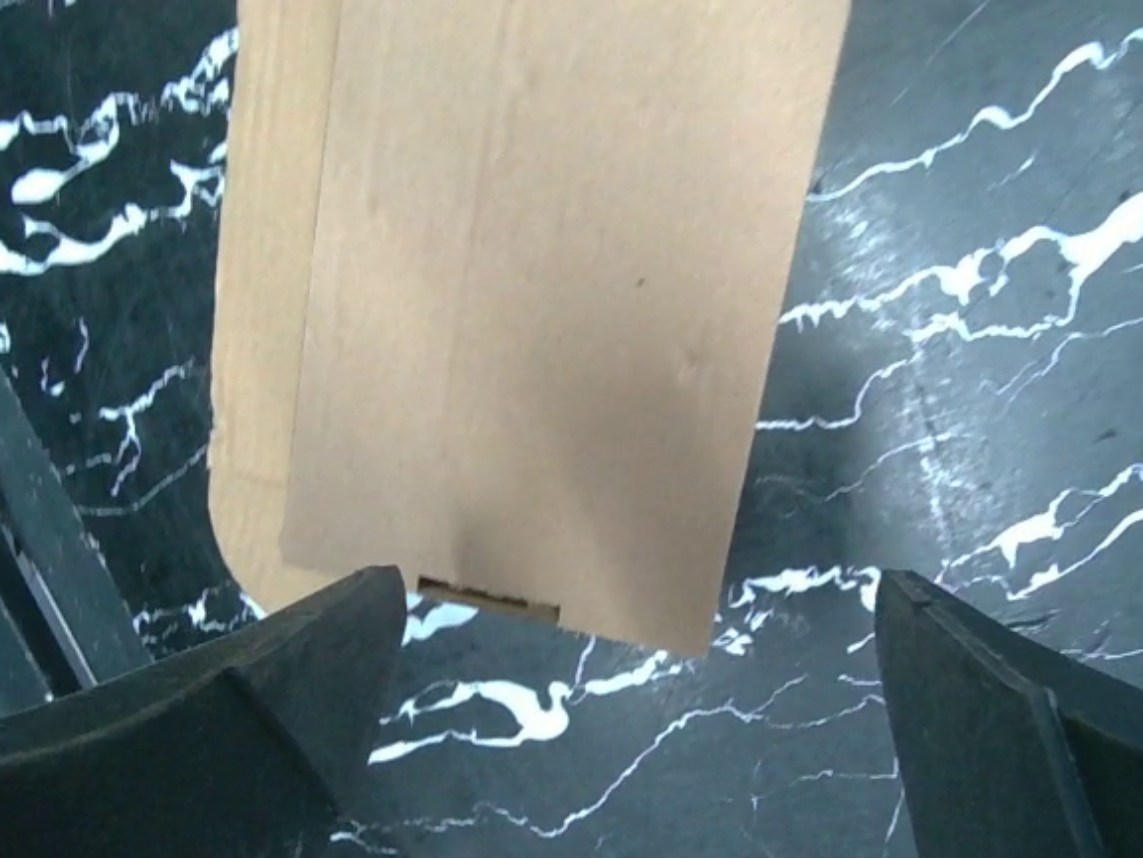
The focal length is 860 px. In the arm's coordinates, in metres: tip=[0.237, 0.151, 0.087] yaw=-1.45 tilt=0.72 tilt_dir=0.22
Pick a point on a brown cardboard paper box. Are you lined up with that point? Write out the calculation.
Brown cardboard paper box: at (550, 177)
Going straight down, the gripper lands at: (647, 557)
Gap right in the image ≈ -0.017 m
Gap up in the image ≈ 0.072 m
Image right, in the arm's axes = (cos(yaw), sin(yaw)) = (cos(-1.45), sin(-1.45)) = (0.121, -0.993)
Image up, in the arm's axes = (-sin(yaw), cos(yaw)) = (0.993, 0.121)
Move = gap right · image right + gap up · image up = -0.017 · (0.121, -0.993) + 0.072 · (0.993, 0.121) = (0.069, 0.026) m
New position = tip + move = (0.237, 0.151) + (0.069, 0.026) = (0.306, 0.177) m
Length of the move = √(0.069² + 0.026²) = 0.074 m
Lined up (within 0.02 m)? 0.074 ≥ 0.02, so no
